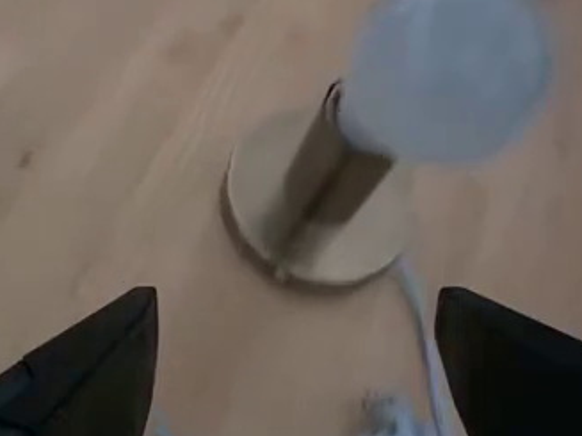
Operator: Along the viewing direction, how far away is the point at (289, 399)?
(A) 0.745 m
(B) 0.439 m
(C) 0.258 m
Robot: C
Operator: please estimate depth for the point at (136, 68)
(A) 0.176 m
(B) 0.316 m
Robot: B
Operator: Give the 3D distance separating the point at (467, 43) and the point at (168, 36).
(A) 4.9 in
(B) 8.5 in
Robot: B
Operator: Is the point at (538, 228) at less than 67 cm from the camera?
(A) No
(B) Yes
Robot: B
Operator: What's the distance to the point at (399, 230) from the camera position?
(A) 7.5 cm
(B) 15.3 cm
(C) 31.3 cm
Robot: C
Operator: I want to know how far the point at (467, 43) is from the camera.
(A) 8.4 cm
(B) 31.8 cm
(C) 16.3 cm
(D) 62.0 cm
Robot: C
